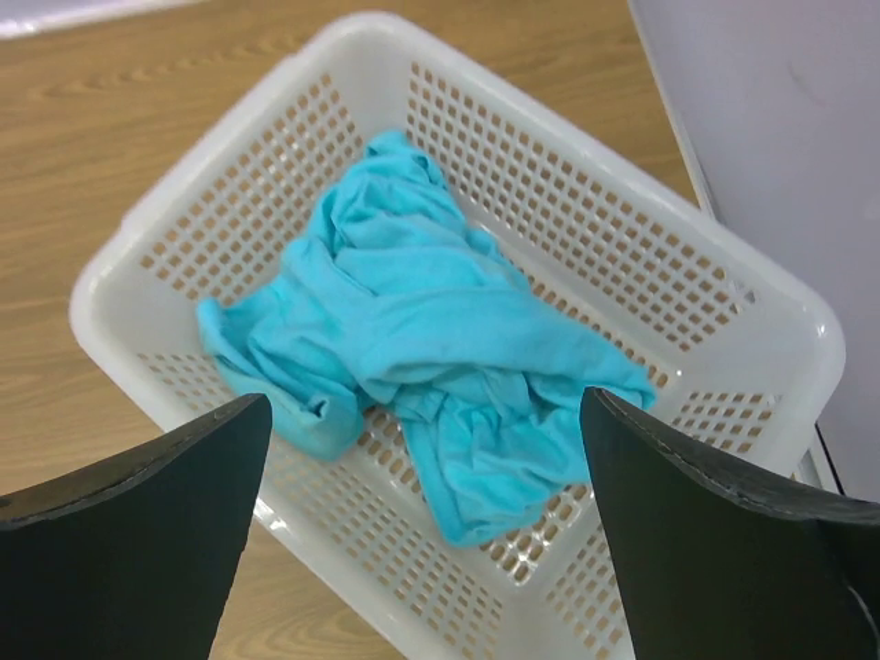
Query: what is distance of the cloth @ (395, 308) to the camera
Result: Roughly 32 cm
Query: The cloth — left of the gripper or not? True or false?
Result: True
